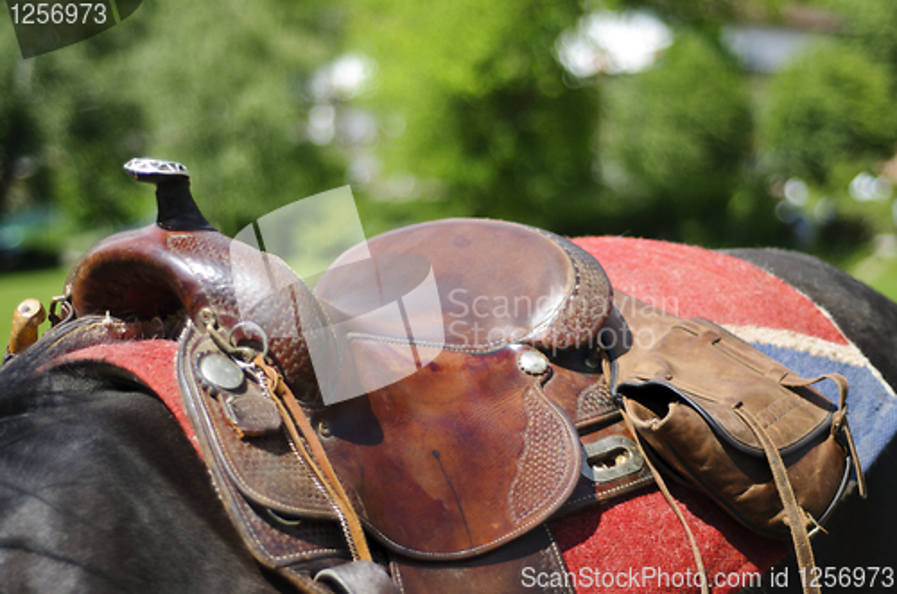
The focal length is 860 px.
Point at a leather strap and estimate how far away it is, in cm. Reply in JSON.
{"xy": [316, 458], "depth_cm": 76.3}
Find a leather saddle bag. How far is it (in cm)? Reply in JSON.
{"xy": [732, 422], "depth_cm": 87.3}
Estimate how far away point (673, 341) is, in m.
0.99
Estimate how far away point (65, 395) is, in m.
0.80
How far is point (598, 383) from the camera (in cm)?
94.3
